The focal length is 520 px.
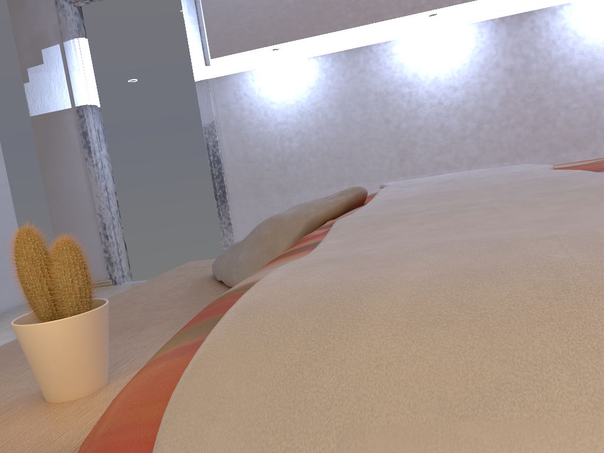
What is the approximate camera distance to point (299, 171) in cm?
341

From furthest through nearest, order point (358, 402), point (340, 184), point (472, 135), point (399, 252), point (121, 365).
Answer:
1. point (340, 184)
2. point (472, 135)
3. point (121, 365)
4. point (399, 252)
5. point (358, 402)

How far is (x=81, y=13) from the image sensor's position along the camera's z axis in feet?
12.4

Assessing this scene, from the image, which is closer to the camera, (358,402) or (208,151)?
(358,402)

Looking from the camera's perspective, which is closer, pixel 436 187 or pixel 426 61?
pixel 436 187

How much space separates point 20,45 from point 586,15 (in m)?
3.71

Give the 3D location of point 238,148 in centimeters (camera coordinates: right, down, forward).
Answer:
(-43, -52, 348)

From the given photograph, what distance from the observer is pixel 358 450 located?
0.29m

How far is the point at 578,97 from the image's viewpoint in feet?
9.74

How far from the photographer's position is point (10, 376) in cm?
98

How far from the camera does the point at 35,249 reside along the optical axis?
81 cm

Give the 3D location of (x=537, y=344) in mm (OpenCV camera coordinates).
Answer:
(136, 69, 304)

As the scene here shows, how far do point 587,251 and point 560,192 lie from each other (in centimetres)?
41

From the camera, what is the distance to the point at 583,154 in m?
3.00

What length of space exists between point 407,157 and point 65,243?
2.66m

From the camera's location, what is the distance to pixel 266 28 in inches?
122

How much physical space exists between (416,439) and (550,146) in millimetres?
3134

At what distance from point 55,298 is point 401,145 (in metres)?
2.69

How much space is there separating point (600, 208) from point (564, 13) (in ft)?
9.42

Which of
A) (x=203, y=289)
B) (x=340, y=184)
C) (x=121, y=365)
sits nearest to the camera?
(x=121, y=365)

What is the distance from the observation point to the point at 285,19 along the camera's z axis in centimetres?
308

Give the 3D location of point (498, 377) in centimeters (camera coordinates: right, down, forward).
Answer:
(11, 8, 29)

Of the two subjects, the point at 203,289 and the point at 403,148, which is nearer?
the point at 203,289
